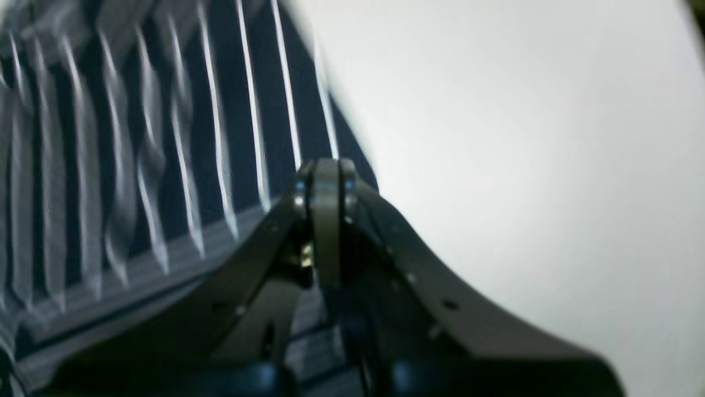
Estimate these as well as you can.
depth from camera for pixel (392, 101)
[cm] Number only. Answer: 22.7
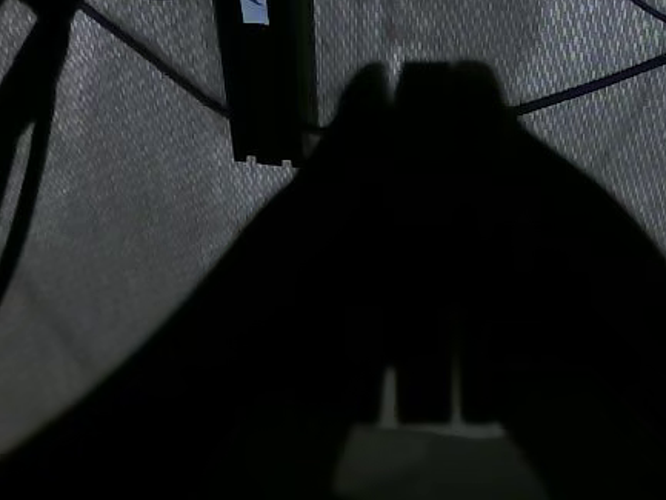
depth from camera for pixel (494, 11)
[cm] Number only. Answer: 71.2
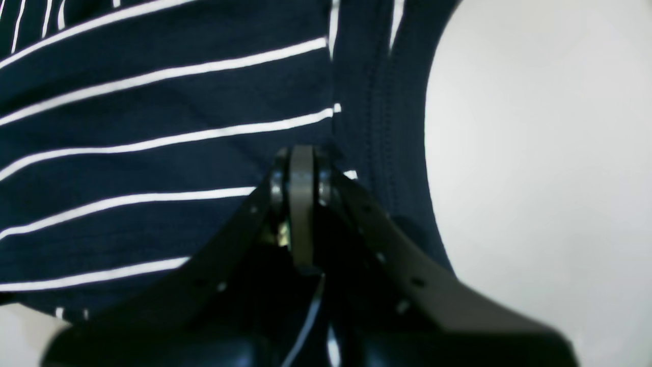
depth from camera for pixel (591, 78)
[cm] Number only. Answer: 11.9
